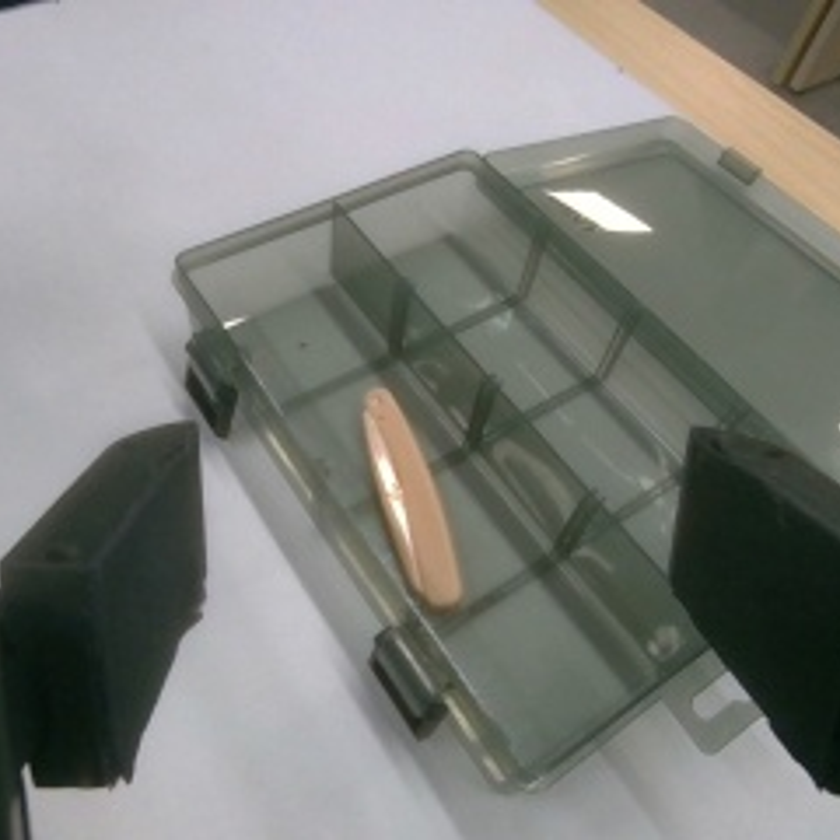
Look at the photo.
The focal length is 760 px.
Any idea how wide the tan plastic strip at pixel (400, 463) is? I need it in cm. -> Approximately 2 centimeters.
